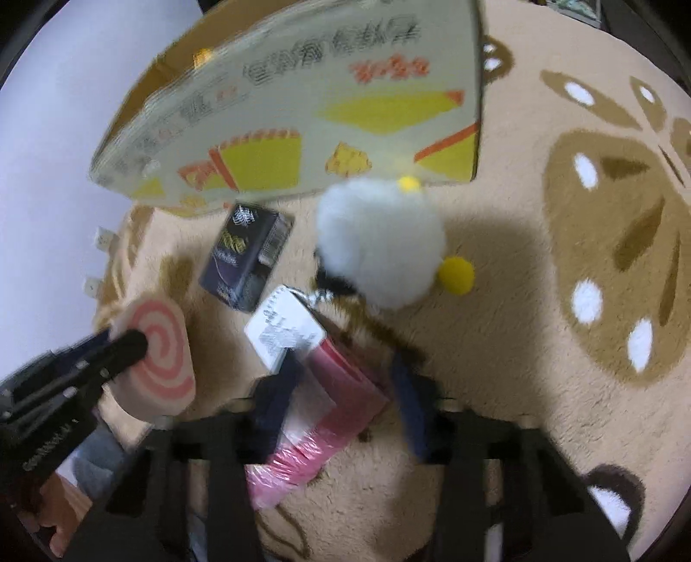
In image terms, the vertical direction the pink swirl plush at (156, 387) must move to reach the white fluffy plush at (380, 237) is up.
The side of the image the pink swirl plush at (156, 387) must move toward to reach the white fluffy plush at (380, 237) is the right.
